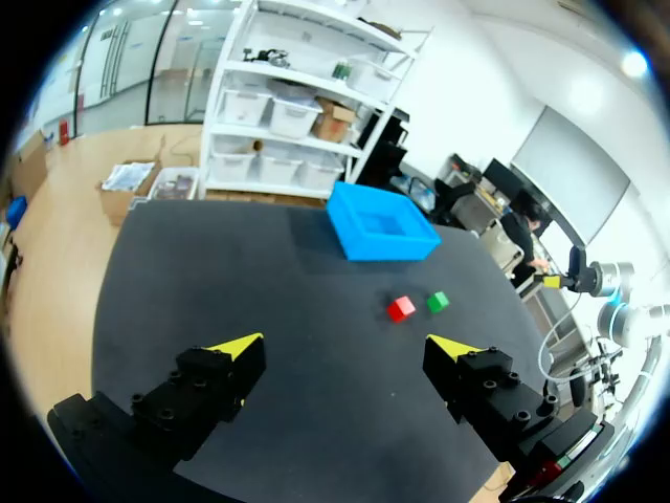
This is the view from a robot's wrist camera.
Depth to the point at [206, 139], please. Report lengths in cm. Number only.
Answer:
101.0
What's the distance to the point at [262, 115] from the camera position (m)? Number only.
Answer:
1.163
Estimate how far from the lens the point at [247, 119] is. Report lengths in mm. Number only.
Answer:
1061
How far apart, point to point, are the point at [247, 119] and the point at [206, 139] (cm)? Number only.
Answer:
27.9
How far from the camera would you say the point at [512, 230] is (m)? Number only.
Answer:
1.461
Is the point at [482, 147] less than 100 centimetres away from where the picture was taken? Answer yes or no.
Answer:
No
